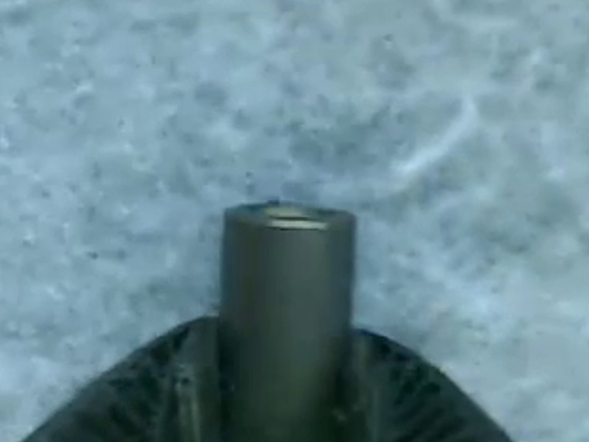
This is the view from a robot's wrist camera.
Q: What's the z-distance of the spot at (131, 374) from the camera?
A: 10.9 cm.
Q: Give me the depth of the spot at (486, 335).
A: 11.3 cm.
Q: What's the distance from my viewpoint to the spot at (578, 76)?
A: 10.5 cm.
Q: What's the z-distance of the spot at (348, 59) from the camera?
A: 11.1 cm.
Q: The spot at (348, 59) from the spot at (189, 125), distance?
A: 2.4 cm.
Q: Estimate the camera's range to the spot at (550, 17).
A: 10.4 cm.
Q: Checking: how far is the spot at (63, 435) from my camera right now?
A: 9.8 cm.
Q: What's the range from the camera to the spot at (189, 125)?
A: 11.7 cm.
